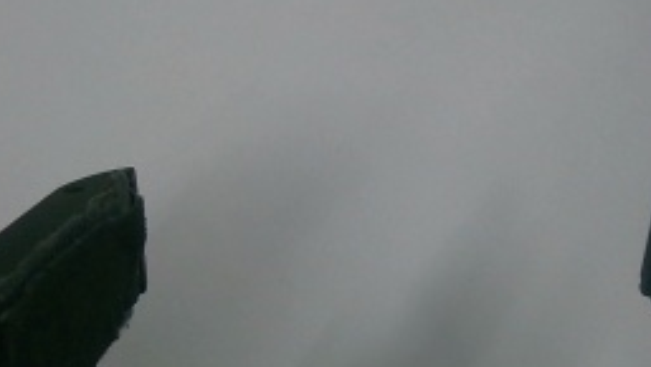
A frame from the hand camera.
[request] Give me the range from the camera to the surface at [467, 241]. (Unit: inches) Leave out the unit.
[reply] 6.8
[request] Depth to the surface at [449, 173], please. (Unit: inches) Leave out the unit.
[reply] 7.3
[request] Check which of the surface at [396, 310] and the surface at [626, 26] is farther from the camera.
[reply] surface at [626, 26]
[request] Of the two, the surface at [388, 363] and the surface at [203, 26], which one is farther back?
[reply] surface at [203, 26]
